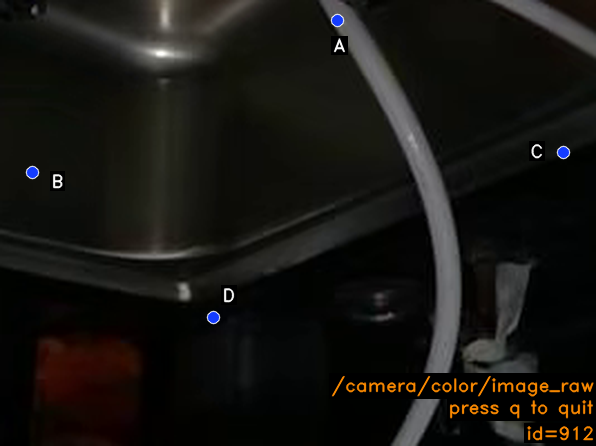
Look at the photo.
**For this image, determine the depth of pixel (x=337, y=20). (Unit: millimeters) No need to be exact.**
386 millimeters

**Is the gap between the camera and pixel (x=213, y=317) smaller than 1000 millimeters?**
yes

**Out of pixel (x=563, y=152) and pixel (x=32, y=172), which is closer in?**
pixel (x=563, y=152)

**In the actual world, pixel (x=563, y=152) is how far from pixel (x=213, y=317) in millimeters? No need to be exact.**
343 millimeters

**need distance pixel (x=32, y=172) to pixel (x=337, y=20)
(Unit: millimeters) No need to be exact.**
340 millimeters

